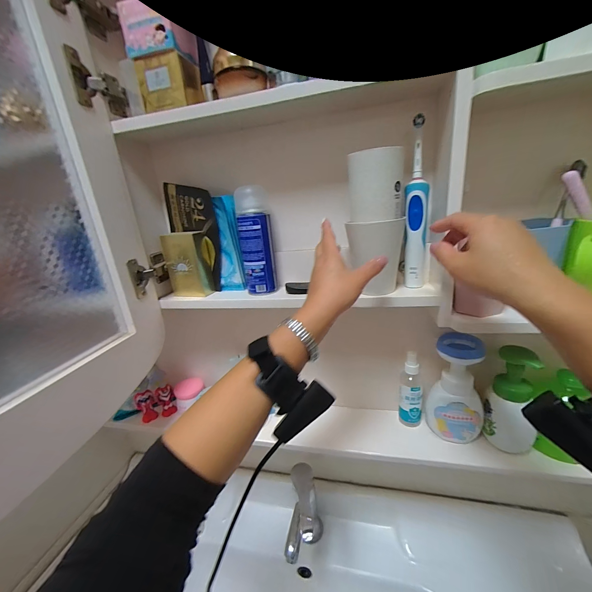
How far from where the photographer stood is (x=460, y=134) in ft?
0.97

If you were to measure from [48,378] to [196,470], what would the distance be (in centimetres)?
23.5

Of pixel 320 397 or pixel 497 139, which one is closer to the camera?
pixel 320 397

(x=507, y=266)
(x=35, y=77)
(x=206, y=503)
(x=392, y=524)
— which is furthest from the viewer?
(x=392, y=524)

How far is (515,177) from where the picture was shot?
0.47 metres

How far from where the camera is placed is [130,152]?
1.359 ft

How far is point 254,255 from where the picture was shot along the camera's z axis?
0.43 m

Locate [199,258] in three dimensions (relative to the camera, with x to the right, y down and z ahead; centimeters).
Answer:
(-16.4, -6.3, 46.3)

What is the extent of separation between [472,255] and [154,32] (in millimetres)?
445

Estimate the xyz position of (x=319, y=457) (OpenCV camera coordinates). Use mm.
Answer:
(59, 399, 679)

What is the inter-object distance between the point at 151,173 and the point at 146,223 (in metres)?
0.08

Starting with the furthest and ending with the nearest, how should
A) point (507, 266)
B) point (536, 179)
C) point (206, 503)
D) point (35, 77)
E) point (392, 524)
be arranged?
point (392, 524) > point (536, 179) > point (35, 77) > point (206, 503) > point (507, 266)

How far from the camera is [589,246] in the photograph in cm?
30.1

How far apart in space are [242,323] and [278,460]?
34.4cm

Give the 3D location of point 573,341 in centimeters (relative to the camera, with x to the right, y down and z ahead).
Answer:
(19.3, 3.2, 19.1)

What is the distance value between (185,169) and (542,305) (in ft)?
1.79

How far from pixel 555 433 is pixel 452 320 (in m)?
0.18

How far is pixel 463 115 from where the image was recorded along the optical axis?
11.42 inches

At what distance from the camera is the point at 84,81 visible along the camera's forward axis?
1.127 feet

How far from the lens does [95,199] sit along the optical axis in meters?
0.36

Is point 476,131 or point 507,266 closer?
point 507,266

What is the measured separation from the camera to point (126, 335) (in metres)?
0.41

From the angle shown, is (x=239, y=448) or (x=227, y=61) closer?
(x=239, y=448)
